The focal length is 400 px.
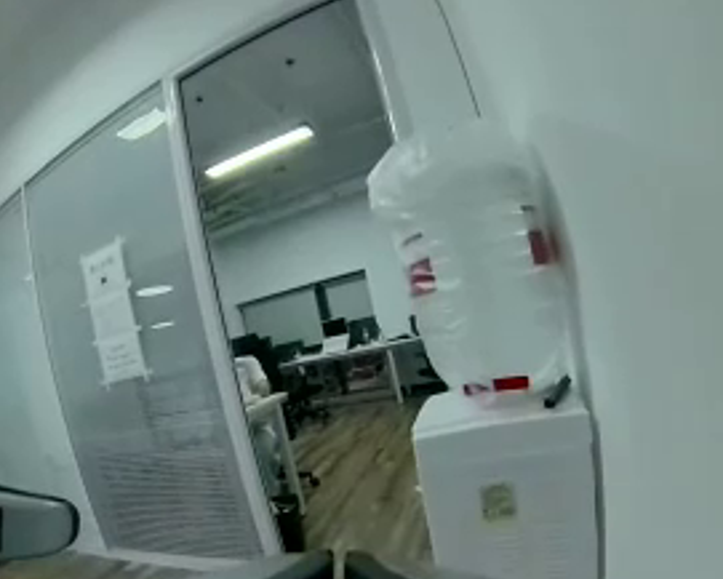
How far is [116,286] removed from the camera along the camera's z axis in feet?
5.830

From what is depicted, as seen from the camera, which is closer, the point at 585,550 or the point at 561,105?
the point at 561,105

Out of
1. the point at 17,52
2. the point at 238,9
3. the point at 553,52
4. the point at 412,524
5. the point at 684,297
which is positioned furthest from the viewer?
the point at 17,52

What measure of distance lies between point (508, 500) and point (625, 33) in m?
0.602

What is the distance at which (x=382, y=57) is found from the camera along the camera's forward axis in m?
1.424

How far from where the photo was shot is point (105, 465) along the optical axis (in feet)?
5.991

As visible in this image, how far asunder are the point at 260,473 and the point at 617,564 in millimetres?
1447

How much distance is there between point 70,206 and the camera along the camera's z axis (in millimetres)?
1904

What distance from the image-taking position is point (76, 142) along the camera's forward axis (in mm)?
1908

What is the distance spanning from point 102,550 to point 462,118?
2.901 meters

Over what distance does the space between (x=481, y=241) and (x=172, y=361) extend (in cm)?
152.2

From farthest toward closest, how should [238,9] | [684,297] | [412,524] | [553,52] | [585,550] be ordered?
[412,524] → [238,9] → [585,550] → [553,52] → [684,297]

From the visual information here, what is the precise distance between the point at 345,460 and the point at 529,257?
275.9 centimetres

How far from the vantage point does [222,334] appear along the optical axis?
5.267 feet

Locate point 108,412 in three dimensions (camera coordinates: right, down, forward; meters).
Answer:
(-1.324, 0.605, 1.805)

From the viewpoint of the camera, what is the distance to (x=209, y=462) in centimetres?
161.1

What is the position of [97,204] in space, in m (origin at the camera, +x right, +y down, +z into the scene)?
(-1.326, -0.475, 1.834)

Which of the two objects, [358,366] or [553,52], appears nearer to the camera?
[553,52]

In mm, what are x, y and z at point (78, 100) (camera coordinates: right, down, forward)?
(-1541, -1116, 1916)

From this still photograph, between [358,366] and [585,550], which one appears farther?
[358,366]

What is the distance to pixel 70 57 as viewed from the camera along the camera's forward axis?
195.1cm

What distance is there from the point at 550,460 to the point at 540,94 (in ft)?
1.679

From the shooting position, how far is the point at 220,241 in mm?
4875
